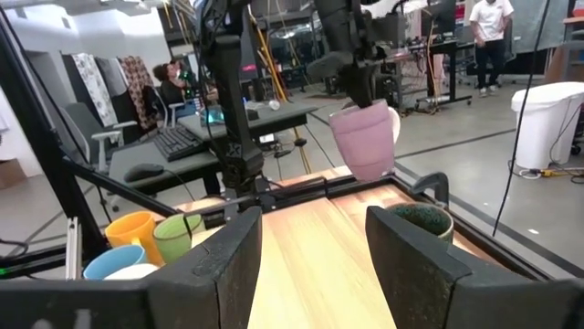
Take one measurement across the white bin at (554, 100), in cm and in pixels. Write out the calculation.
Actual span ≈ 67.5 cm
Edges: (541, 168), (558, 83)
Span in the image = √((558 − 541)² + (168 − 83)²) = 87 px
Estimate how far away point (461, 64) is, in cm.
469.0
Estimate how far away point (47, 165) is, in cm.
58.3
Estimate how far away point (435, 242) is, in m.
0.075
